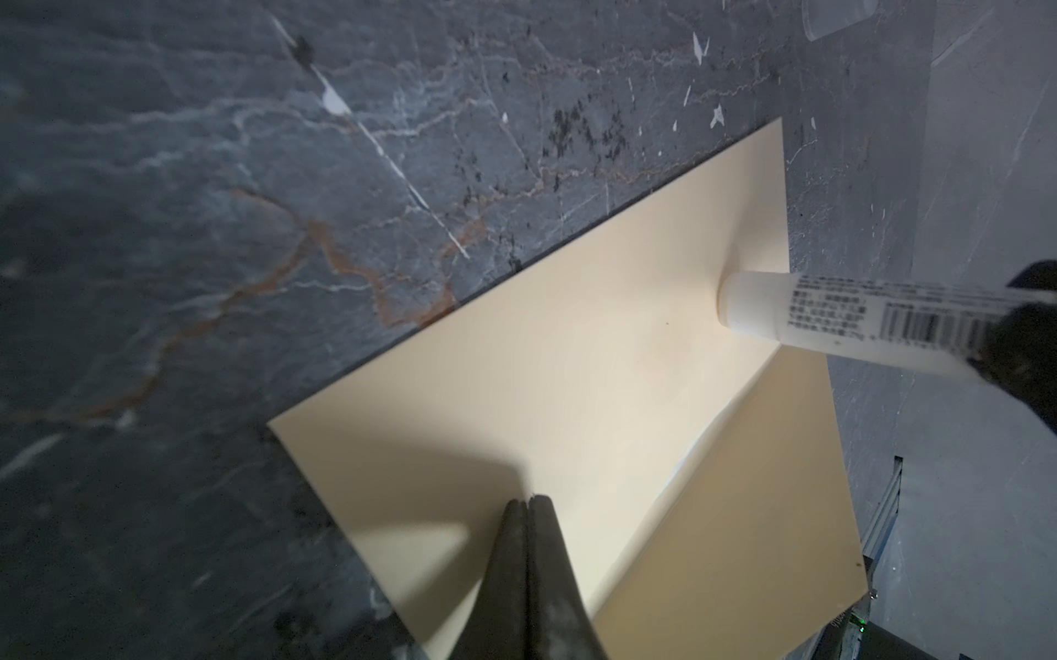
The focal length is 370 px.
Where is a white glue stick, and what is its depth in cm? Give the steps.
Pixel: (911, 326)
Opposite edges: (883, 363), (888, 282)
Size in the image = sqrt((888 - 883)^2 + (363 - 282)^2) = 81 px
Real size: about 2.3 cm
Distance from the camera = focal length * real size / size in the image = 370 * 2.3 / 81 = 10.5 cm
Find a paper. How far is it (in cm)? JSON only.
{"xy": [559, 392], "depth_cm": 10.3}
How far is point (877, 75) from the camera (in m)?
0.282
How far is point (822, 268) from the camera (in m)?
0.237
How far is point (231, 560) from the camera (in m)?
0.061
